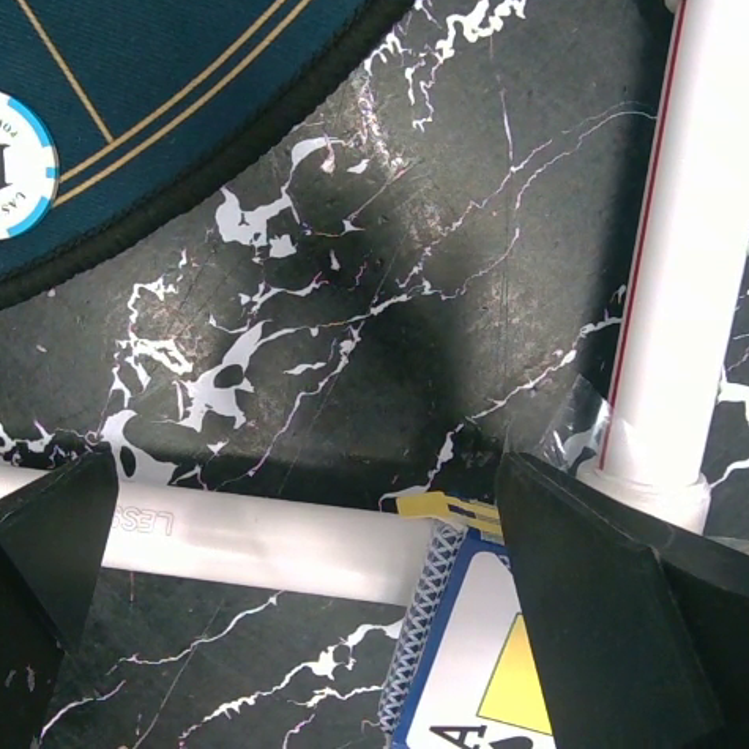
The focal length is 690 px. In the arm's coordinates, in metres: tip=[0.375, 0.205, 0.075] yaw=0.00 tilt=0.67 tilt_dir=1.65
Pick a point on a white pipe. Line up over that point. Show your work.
White pipe: pixel (275, 544)
Going straight down, the gripper lands at: (317, 402)
Gap right in the picture ≈ -0.011 m
Gap up in the picture ≈ -0.035 m
Picture right, in the arm's axes = (cos(yaw), sin(yaw)) = (cos(0.00), sin(0.00)) = (1.000, 0.000)
Picture up, in the arm's axes = (-sin(yaw), cos(yaw)) = (0.000, 1.000)
Move = gap right × picture right + gap up × picture up = -0.011 × (1.000, 0.000) + (-0.035) × (0.000, 1.000) = (-0.011, -0.035) m
New position = tip + move = (0.375, 0.205) + (-0.011, -0.035) = (0.364, 0.170) m
Length of the move = √((-0.011)² + (-0.035)²) = 0.037 m
Lined up to begin with (within 0.02 m)? 0.037 ≥ 0.02, so no
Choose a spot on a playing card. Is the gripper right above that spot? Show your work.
Playing card: pixel (465, 645)
Going straight down, the gripper lands at: (317, 402)
Gap right in the picture ≈ 0.037 m
Gap up in the picture ≈ -0.046 m
Picture right, in the arm's axes = (cos(yaw), sin(yaw)) = (cos(0.00), sin(0.00)) = (1.000, 0.000)
Picture up, in the arm's axes = (-sin(yaw), cos(yaw)) = (0.000, 1.000)
Move = gap right × picture right + gap up × picture up = 0.037 × (1.000, 0.000) + (-0.046) × (0.000, 1.000) = (0.037, -0.046) m
New position = tip + move = (0.375, 0.205) + (0.037, -0.046) = (0.412, 0.159) m
Length of the move = √(0.037² + (-0.046)²) = 0.059 m
Lined up (within 0.02 m)? 0.059 ≥ 0.02, so no
